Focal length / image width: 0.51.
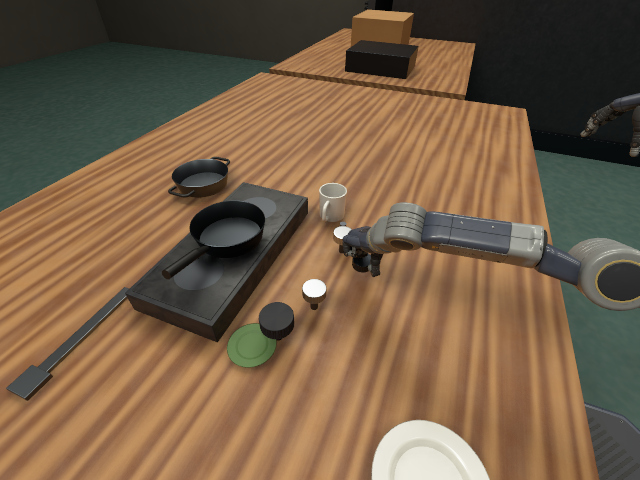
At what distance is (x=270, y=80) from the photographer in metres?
2.011

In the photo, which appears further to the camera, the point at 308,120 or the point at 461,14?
the point at 461,14

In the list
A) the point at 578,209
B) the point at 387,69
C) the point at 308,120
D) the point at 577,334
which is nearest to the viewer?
the point at 308,120

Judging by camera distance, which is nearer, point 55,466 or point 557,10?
point 55,466

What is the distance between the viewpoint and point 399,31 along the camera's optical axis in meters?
2.535

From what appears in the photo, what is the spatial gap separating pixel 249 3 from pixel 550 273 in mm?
6133

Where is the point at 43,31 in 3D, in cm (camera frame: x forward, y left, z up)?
(548.5, 453.9, 342.3)

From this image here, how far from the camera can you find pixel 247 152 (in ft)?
4.323

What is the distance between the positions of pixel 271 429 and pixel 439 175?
3.259ft

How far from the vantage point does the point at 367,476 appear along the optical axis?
52.1 centimetres

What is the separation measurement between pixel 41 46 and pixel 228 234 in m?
7.133

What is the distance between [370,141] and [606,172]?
9.423 feet

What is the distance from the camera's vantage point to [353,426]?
57.5 cm

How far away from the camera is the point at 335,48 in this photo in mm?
2784

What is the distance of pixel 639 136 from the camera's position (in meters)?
0.745

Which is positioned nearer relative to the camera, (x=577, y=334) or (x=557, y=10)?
(x=577, y=334)

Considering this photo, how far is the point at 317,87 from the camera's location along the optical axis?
1928mm

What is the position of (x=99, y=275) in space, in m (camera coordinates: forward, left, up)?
(0.823, 0.543, -0.087)

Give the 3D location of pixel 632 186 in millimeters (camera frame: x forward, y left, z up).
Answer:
(2845, -2661, 456)

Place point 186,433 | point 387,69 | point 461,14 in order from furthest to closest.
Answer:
point 461,14
point 387,69
point 186,433

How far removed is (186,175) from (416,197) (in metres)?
0.787

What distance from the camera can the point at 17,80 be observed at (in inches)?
183.69

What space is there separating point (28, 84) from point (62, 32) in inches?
76.23
